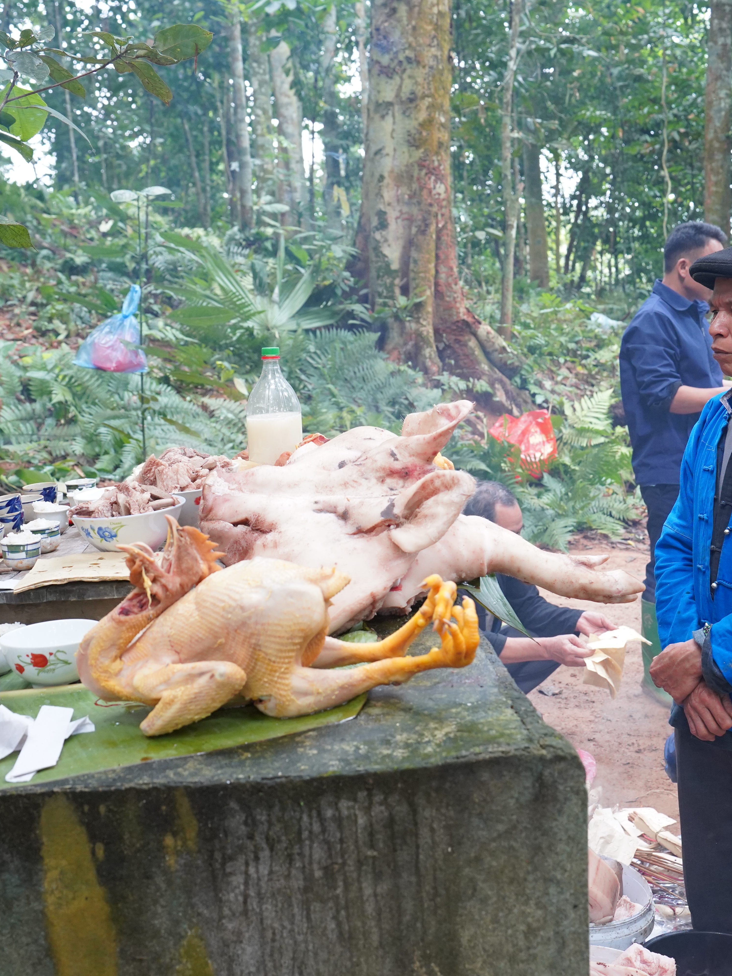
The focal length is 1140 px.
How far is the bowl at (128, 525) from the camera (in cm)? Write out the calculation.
Endpoints: (73, 521), (183, 501)
Real span ≈ 17.8 cm
Span in pixels = √((183 - 73)² + (521 - 501)²) = 112 px
Depth = focal length × real span / span in pixels = 1140 × 17.8 / 112 = 181.2 cm
